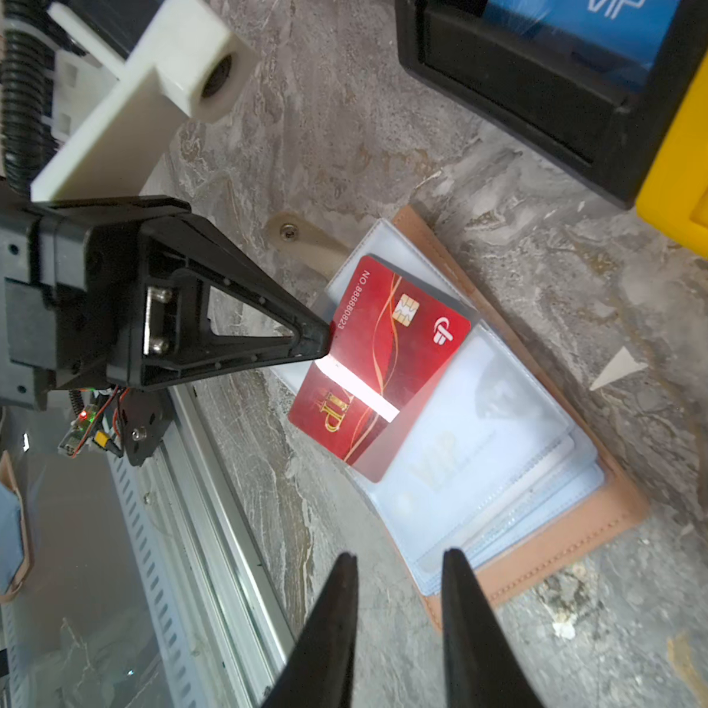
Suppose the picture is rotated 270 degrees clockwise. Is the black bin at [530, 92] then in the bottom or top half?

Top.

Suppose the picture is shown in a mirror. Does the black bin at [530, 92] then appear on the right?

No.

